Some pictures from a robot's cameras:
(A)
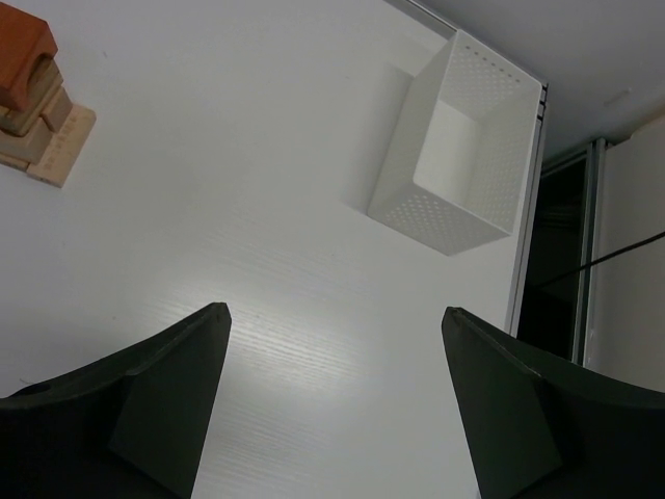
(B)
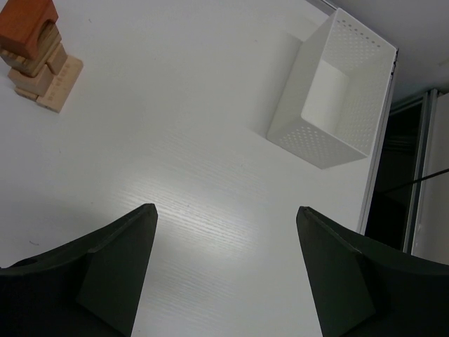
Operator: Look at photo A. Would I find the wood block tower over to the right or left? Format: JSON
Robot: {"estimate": "left"}
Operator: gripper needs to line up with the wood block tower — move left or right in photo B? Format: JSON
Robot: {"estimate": "left"}
